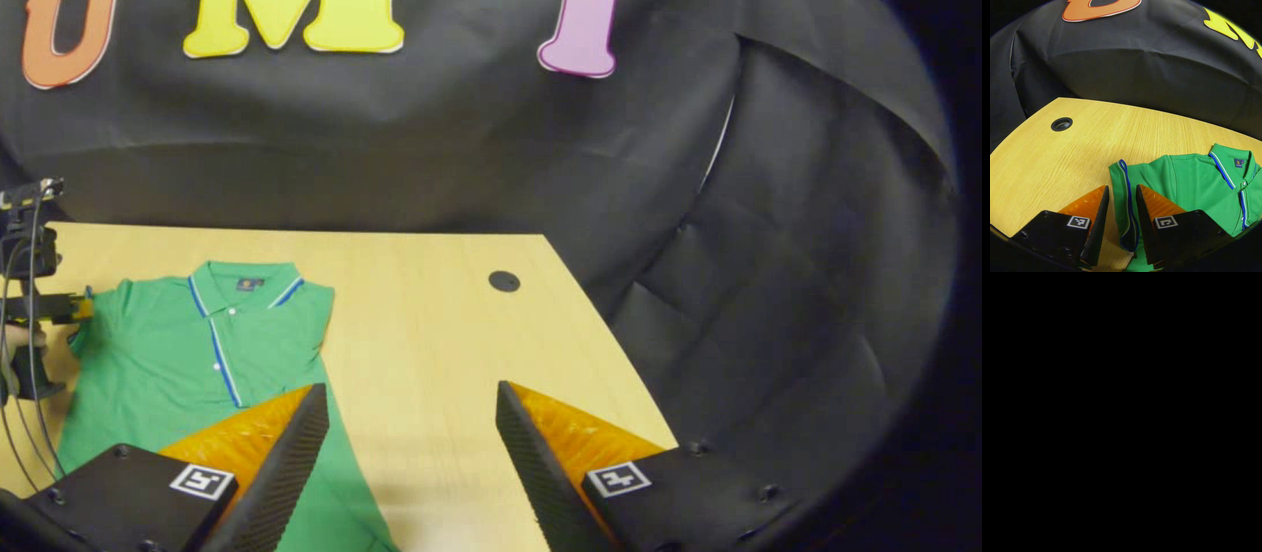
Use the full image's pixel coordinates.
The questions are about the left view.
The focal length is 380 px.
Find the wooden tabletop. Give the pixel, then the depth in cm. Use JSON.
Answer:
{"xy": [428, 314], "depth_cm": 51.9}

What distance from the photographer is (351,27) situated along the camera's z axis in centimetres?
38.2

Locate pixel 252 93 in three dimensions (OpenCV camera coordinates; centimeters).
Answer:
(-34.2, -30.5, 39.7)

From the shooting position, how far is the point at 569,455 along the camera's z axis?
3.92 inches

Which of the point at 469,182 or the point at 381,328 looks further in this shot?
the point at 469,182

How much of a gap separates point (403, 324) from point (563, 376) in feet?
0.755

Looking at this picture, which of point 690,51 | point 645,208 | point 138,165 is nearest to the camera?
point 138,165

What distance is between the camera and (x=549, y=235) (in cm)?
78.9

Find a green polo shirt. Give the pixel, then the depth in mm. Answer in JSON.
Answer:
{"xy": [190, 358], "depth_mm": 320}

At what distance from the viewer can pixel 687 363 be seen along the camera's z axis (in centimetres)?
87.9

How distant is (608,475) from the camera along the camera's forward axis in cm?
8.0

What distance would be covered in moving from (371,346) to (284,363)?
113 millimetres

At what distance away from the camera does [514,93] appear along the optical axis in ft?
1.734

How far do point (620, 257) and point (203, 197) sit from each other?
91.9 centimetres

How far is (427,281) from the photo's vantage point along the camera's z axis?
57.7 cm

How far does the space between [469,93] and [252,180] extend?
0.395m

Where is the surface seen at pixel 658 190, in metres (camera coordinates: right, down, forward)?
(0.392, -0.202, 0.758)

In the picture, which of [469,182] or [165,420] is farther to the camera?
[469,182]

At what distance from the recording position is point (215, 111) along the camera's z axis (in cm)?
39.1
